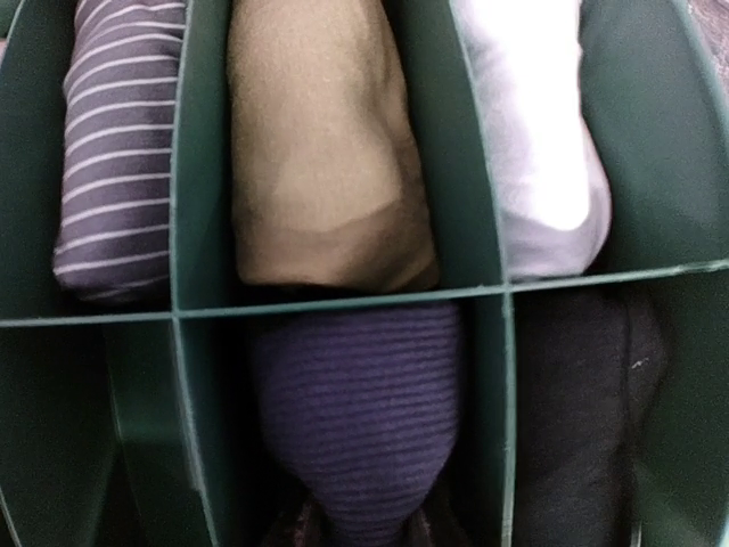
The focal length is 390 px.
Is the tray @ (342, 304) more distant from the camera than 4.7 centimetres?
Yes
Give the depth of the dark navy ribbed underwear @ (354, 423) relative to the camera. I need it in cm. Tell me briefly.
Depth: 6.7 centimetres.
Please tell me the depth of point (595, 221) as seen from the camera. I need it in cm. Tell me briefly.
Somewhere near 9.0 centimetres.
If I'm looking through this camera, how far away is point (660, 381)? I need it in cm. Answer in a sentence.
It's about 7.9 centimetres away.
What is the distance between the camera and point (322, 252)? I need it in cm. Tell me briefly.
Maybe 8.2 centimetres.
Report the depth value at point (322, 262). I need it in cm. Tell me briefly.
Looks like 8.2 centimetres.
What is the distance between the camera and point (209, 35)? I need it in cm. Answer in a sentence.
I'd say 8.0 centimetres.
Please report the distance between the lens and point (163, 507). I need it in cm. Tell me briefly.
Around 11.9 centimetres.
